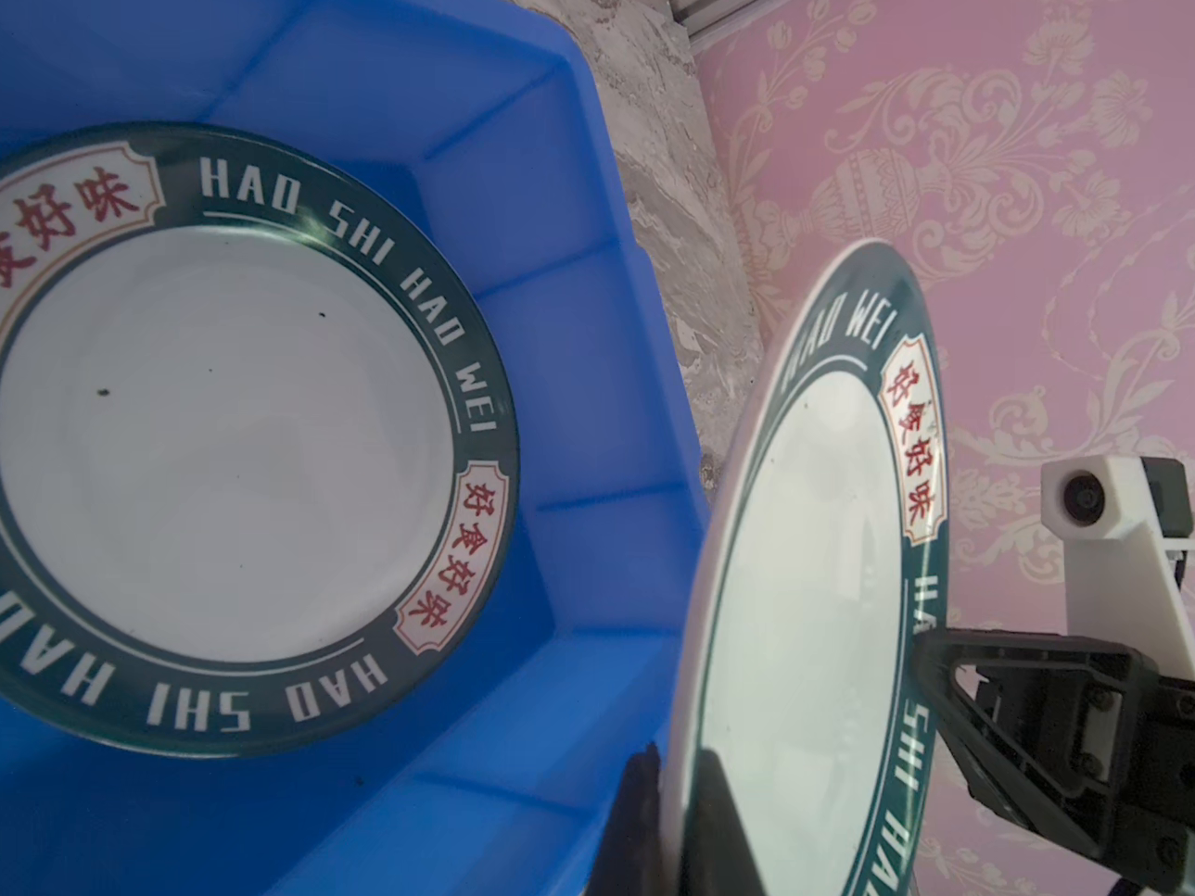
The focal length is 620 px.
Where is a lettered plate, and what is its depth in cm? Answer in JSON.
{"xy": [180, 423], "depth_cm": 18.1}
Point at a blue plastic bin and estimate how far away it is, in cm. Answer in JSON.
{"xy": [7, 856], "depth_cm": 14.7}
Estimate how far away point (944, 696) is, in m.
0.21
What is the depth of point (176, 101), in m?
0.18
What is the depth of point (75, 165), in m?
0.16
